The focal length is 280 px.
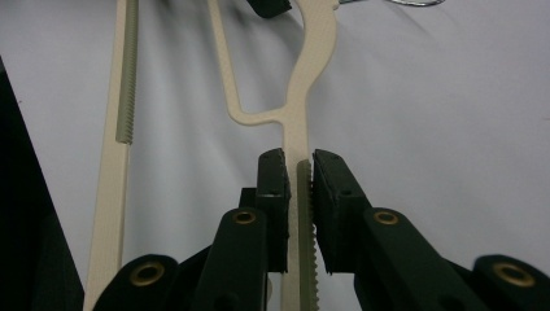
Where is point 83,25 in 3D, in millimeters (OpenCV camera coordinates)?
(-136, -93, 200)

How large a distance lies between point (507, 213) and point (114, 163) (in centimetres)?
19.5

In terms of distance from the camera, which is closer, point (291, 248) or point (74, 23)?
point (291, 248)

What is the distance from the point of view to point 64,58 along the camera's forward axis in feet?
0.616

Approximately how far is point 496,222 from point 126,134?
187 millimetres

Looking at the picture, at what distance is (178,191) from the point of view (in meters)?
0.153

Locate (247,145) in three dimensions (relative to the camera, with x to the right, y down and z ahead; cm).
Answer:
(-1.6, -0.6, 16.6)

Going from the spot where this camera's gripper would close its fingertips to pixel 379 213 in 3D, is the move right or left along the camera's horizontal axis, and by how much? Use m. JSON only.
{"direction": "right", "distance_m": 0.017}

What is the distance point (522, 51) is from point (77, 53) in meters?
0.311

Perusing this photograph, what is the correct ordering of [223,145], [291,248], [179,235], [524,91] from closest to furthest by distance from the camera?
1. [291,248]
2. [179,235]
3. [223,145]
4. [524,91]

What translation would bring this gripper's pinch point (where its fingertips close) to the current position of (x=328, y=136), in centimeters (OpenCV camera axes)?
(2.4, -1.8, 5.7)

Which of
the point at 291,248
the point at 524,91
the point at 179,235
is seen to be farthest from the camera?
the point at 524,91

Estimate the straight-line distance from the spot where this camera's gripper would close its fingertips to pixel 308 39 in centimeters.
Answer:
5.8

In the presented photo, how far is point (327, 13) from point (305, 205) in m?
0.092

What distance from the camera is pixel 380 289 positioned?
6.2 centimetres

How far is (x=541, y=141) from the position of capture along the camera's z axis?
0.564 ft

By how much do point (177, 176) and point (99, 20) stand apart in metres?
0.139

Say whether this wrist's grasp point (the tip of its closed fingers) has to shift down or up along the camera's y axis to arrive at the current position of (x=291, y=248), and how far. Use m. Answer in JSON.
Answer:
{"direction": "down", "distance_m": 0.021}

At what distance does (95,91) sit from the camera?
17.8 cm

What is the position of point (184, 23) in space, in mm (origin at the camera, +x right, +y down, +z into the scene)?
(-65, -95, 202)

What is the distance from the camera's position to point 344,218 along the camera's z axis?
72 millimetres

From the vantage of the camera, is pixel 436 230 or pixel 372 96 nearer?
pixel 436 230

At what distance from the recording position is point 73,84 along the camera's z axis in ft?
0.590

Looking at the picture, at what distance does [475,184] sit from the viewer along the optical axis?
6.30 inches

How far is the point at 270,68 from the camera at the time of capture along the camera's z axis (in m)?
0.189

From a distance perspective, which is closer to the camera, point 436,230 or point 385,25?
point 436,230

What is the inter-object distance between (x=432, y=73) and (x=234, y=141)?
14.2 centimetres
